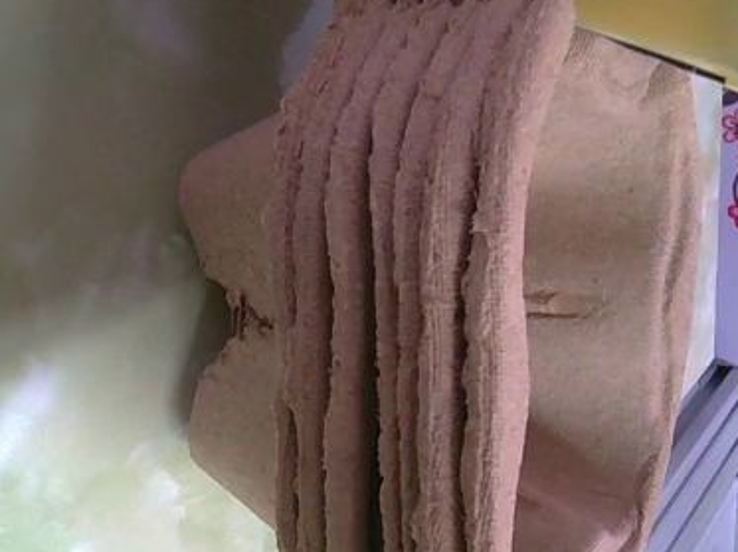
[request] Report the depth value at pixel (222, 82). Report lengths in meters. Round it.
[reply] 0.15m
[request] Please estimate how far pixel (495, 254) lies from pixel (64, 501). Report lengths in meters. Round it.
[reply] 0.09m
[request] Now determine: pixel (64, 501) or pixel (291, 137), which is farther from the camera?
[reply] Pixel (64, 501)
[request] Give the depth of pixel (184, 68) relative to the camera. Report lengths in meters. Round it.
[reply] 0.14m
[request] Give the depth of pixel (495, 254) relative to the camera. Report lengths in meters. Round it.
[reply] 0.08m
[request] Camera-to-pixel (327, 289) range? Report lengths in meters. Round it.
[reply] 0.10m
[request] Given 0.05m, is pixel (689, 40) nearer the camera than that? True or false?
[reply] False
